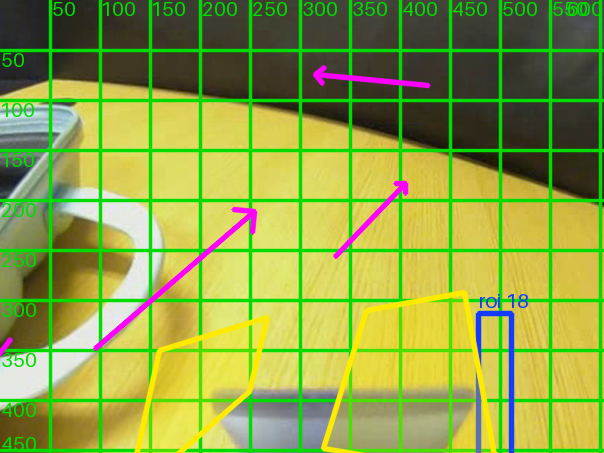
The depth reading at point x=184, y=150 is 43.1 cm.
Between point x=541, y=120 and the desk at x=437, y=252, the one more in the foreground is the desk at x=437, y=252.
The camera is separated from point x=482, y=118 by 52.2 cm.
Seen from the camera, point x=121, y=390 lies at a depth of 17.7 cm.
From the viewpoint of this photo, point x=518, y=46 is 46.2 cm away.
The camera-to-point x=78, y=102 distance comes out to 54.7 cm.
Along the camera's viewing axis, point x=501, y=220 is 40.8 cm out.
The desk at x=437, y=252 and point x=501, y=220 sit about 12.0 cm from each other.
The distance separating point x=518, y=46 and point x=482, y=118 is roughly 11.5 cm.
